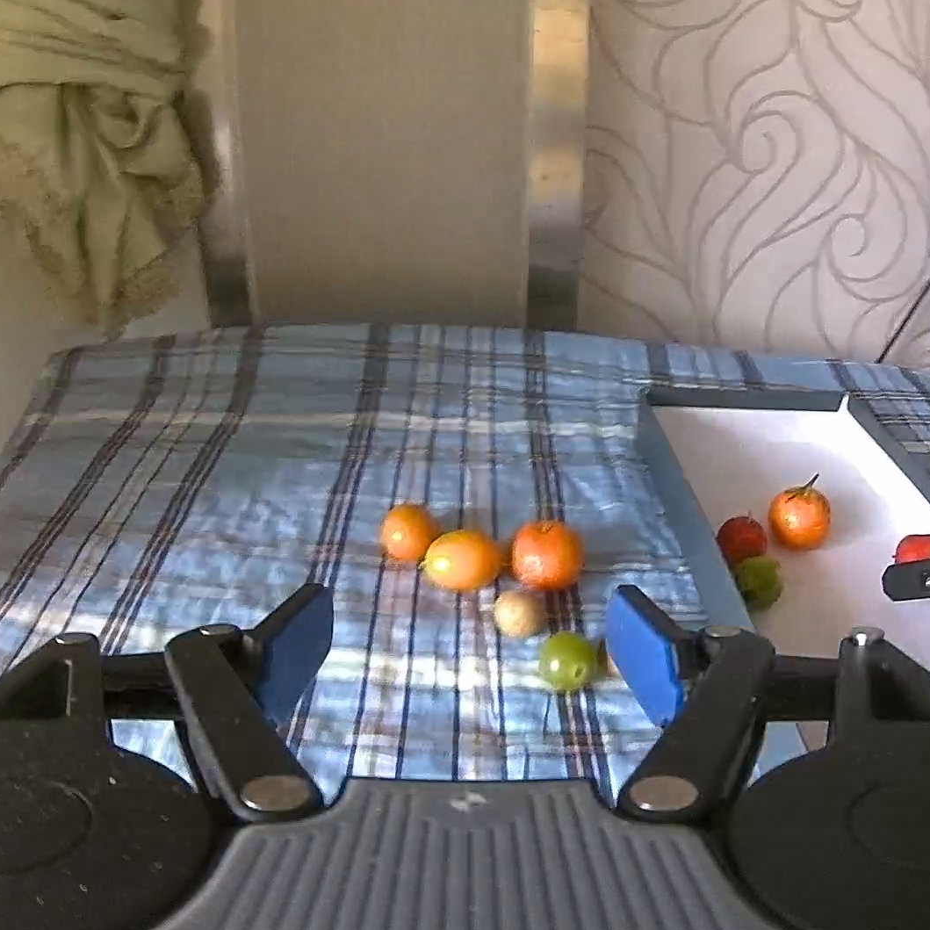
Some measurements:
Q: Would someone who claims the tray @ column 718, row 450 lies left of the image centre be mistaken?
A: Yes
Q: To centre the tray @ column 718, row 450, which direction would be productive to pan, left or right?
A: Right
